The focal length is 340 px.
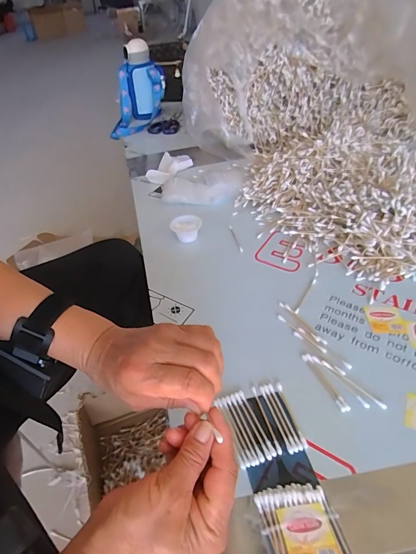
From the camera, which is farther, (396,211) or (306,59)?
(306,59)

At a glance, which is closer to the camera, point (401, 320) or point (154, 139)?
point (401, 320)

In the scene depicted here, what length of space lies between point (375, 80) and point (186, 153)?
419 mm

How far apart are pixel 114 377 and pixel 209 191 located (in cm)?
50.6

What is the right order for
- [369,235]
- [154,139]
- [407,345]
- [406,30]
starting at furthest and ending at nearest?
[154,139] > [406,30] > [369,235] > [407,345]

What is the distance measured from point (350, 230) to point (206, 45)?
54.2 cm

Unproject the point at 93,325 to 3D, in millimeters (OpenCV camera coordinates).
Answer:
(-109, 44, 302)

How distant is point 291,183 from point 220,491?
52.6 cm

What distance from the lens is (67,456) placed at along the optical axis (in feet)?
2.459

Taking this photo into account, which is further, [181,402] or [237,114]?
[237,114]

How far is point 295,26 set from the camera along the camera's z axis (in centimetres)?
71.5

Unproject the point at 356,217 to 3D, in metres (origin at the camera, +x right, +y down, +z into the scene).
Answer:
(0.217, -0.093, 0.555)

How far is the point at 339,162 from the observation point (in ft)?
2.131

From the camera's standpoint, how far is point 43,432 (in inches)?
30.34

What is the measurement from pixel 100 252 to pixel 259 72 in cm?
53.5

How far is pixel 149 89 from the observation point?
3.305 feet

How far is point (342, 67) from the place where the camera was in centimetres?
74.0

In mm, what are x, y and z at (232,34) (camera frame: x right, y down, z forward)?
(43, -529, 746)

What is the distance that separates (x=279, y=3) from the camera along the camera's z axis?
27.31 inches

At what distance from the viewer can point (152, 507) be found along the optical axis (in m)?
0.219

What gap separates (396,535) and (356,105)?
2.577ft

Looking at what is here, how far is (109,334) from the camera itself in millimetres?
298

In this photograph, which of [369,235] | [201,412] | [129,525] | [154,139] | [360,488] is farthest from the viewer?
[154,139]
